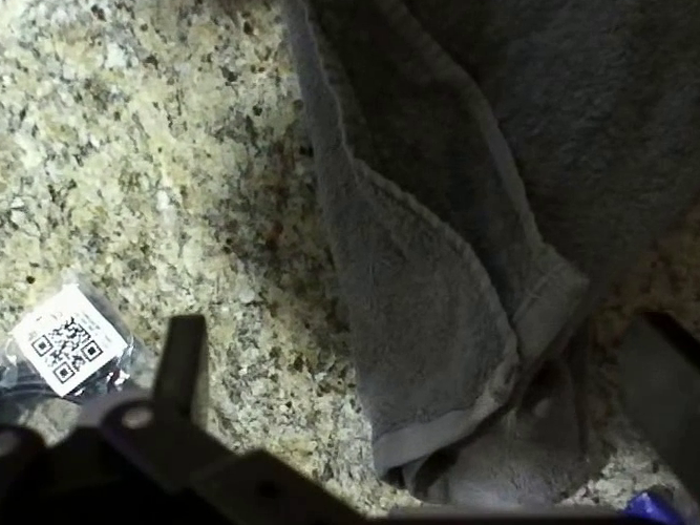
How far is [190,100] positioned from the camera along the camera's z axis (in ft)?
1.41

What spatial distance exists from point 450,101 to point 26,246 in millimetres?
265

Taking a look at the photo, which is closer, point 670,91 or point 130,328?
point 670,91

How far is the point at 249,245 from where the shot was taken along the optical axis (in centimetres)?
45.5

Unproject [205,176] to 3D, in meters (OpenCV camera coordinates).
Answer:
(-0.085, -0.050, 0.443)

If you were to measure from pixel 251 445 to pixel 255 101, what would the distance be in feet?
0.72

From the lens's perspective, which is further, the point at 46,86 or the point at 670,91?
the point at 46,86

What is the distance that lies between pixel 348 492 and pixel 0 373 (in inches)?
9.25

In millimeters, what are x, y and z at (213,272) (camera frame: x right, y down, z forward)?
(-83, 6, 459)

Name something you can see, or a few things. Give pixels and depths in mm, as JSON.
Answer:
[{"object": "QR label", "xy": [67, 344], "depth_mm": 451}, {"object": "grey towel", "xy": [578, 103], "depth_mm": 367}]

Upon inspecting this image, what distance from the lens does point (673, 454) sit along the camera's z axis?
14.8 cm

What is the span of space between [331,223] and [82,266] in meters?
0.16

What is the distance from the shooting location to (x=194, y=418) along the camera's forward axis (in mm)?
127

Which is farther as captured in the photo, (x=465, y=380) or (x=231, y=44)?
(x=231, y=44)

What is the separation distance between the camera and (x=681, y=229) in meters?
0.45

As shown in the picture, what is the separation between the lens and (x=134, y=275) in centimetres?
46.0

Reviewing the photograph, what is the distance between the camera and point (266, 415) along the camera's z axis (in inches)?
19.18

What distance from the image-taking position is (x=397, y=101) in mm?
412
